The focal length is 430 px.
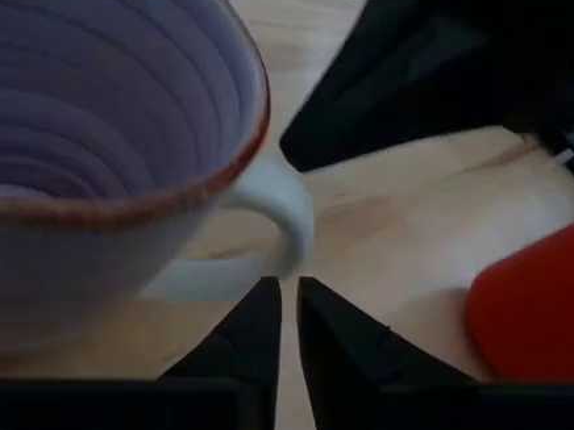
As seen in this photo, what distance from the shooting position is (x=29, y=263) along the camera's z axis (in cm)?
5.8

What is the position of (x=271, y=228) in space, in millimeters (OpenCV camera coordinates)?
(-8, 7, 215)

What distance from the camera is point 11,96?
11.3cm

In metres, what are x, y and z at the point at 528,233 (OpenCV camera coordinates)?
(0.206, 0.016, 0.380)

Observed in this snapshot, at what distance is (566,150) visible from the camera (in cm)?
53.6

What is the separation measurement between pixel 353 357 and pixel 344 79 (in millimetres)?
87

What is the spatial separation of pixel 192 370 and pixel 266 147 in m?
0.197

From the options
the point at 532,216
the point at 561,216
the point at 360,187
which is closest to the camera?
the point at 360,187

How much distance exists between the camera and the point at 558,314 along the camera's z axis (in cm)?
21.1

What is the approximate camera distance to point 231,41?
0.315 feet

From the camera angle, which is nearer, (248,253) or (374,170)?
(248,253)

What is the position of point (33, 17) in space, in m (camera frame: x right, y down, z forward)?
(-0.064, -0.050, 0.103)

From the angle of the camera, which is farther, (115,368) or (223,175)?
(115,368)

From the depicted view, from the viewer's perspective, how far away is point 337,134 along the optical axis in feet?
0.411

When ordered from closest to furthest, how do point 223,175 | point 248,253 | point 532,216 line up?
point 223,175, point 248,253, point 532,216

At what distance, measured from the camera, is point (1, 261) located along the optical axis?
56mm

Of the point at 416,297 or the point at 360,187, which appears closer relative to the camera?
the point at 416,297

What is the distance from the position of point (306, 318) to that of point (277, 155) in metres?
0.165

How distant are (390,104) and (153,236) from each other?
3.35 inches

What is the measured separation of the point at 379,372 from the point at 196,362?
0.087 ft

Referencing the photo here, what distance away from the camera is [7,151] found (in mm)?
123

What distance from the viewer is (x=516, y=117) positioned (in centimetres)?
13.9

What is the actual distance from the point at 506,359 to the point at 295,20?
29.0 centimetres
